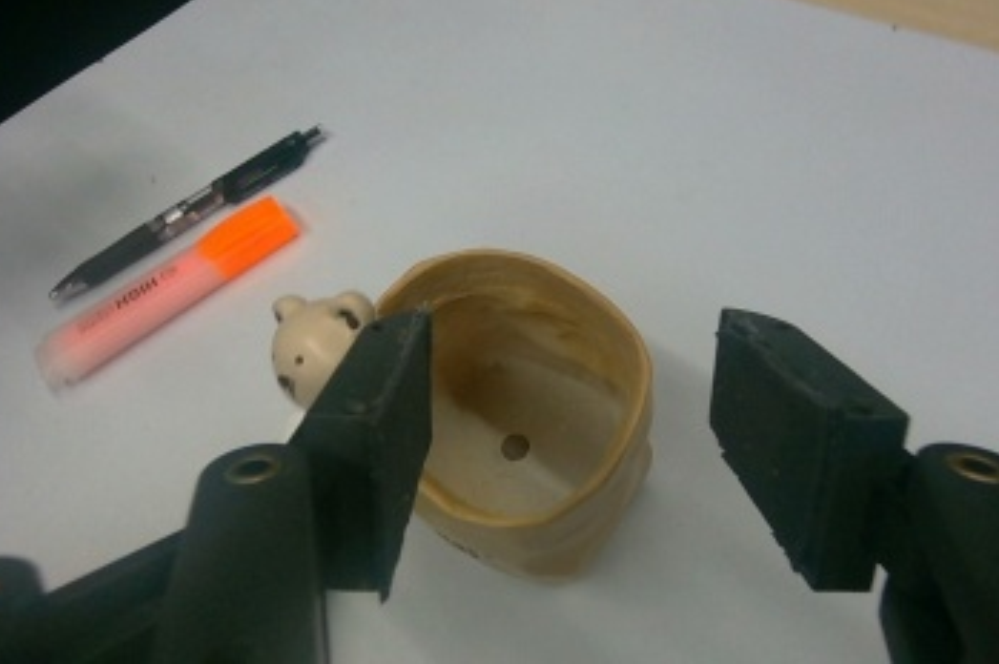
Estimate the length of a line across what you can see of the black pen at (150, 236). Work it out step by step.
True size ≈ 14.8 cm
Edge pixels: (50, 297), (323, 134)
Size in pixels = √((323 − 50)² + (297 − 134)²) = 318 px
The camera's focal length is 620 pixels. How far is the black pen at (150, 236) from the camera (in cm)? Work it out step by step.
Distance from the camera = focal length × true size / size in pixels = 620 × 14.8 / 318 = 28.9 cm
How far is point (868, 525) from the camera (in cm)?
7.0
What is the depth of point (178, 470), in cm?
23.4
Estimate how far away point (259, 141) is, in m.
0.330
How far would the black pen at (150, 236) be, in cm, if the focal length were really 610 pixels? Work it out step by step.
Distance from the camera = focal length × true size / size in pixels = 610 × 14.8 / 318 = 28.4 cm
